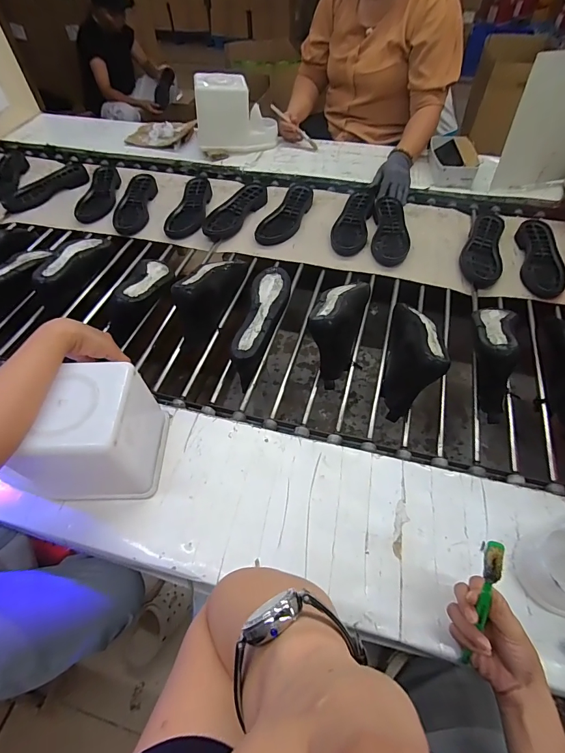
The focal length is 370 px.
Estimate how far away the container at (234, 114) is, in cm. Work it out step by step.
Endpoints: (196, 122), (277, 123)
Physical size ≈ 24.5 cm
Size in pixels = √((277 − 196)² + (123 − 122)²) = 81 px
Distance from the camera = focal length × physical size / size in pixels = 370 × 24.5 / 81 = 111.9 cm
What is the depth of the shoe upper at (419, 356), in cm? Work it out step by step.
Endpoints: (412, 308), (394, 422)
Physical size ≈ 21.6 cm
Size in pixels = √((412 − 394)² + (422 − 308)²) = 115 px
Distance from the camera = focal length × physical size / size in pixels = 370 × 21.6 / 115 = 69.5 cm
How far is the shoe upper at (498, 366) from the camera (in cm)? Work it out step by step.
Endpoints: (490, 308), (497, 422)
Physical size ≈ 20.7 cm
Size in pixels = √((497 − 490)² + (422 − 308)²) = 114 px
Distance from the camera = focal length × physical size / size in pixels = 370 × 20.7 / 114 = 67.2 cm
